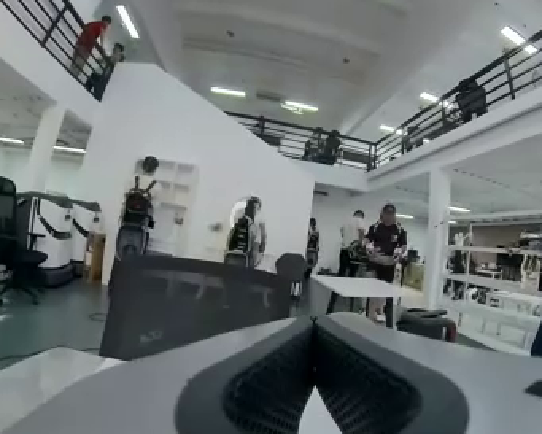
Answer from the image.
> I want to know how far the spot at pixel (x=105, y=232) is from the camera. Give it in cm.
approx. 322.1 centimetres
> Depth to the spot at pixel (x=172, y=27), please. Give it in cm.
approx. 444.6 centimetres
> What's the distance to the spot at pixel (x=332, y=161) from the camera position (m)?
approx. 4.921 metres
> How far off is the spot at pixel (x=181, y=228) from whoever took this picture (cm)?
approx. 340.6 centimetres
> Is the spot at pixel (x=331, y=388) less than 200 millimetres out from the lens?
yes
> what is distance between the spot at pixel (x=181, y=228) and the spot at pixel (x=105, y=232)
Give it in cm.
approx. 113.1 centimetres
